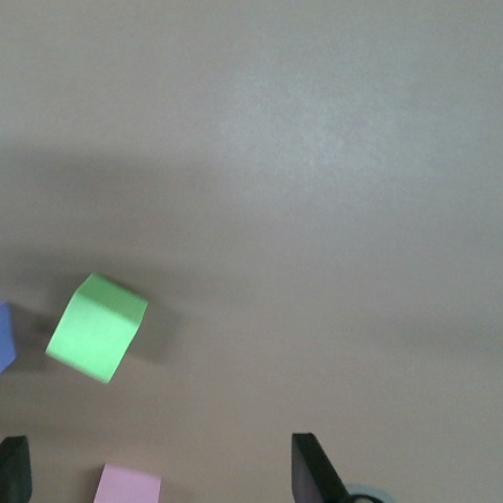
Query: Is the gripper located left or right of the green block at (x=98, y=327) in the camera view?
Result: right
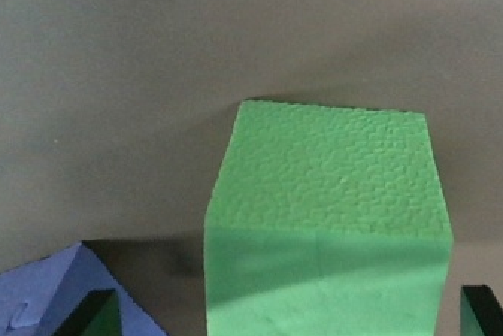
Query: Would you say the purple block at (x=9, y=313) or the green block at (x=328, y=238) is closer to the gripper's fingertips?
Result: green block
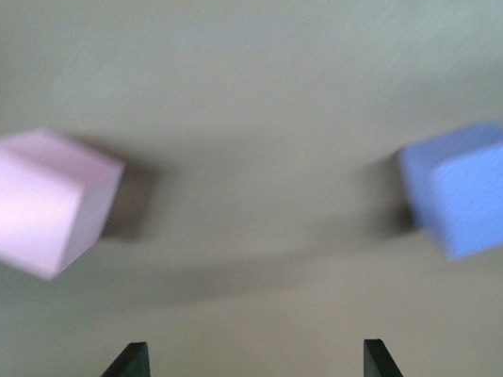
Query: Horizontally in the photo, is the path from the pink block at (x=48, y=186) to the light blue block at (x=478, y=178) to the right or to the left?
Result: right
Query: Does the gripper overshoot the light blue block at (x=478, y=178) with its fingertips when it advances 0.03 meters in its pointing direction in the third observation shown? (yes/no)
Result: no
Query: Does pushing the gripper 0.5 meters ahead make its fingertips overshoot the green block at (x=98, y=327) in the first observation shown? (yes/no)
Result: yes
